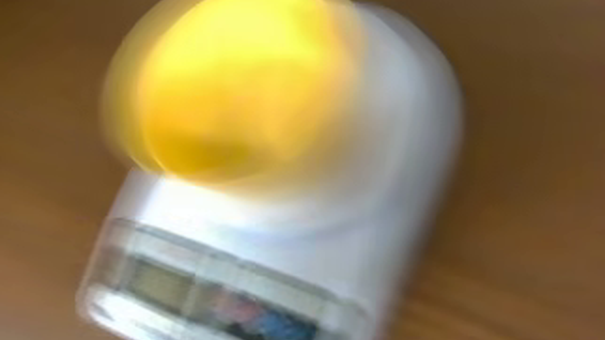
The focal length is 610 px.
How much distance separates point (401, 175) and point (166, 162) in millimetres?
114

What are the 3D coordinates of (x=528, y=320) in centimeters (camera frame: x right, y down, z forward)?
(9.8, 6.7, 29.0)

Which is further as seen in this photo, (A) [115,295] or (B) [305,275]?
(A) [115,295]

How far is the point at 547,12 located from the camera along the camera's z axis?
14.07 inches

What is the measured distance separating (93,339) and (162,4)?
261 mm

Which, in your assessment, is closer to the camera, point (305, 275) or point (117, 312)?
point (305, 275)

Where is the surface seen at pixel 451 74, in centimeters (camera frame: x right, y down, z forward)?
(8.0, -5.2, 35.9)

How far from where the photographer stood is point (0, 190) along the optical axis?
0.44 metres

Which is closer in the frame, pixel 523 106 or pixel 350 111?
pixel 350 111

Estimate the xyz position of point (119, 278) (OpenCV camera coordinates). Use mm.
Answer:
(-109, 65, 349)

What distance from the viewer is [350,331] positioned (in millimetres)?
291

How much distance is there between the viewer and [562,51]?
344 millimetres

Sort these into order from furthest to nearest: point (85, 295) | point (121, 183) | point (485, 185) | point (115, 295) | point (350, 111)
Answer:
1. point (121, 183)
2. point (85, 295)
3. point (115, 295)
4. point (485, 185)
5. point (350, 111)

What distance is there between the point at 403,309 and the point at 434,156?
3.02 inches

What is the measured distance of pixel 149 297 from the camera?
1.106 ft

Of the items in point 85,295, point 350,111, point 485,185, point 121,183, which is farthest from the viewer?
point 121,183

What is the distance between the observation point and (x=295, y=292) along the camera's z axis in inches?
12.09

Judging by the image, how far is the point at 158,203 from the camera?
0.36 meters

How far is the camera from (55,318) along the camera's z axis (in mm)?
373

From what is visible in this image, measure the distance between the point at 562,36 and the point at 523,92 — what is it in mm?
37

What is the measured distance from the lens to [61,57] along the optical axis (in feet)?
1.60

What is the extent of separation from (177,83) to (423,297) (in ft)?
0.56

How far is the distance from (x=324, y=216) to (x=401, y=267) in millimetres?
47
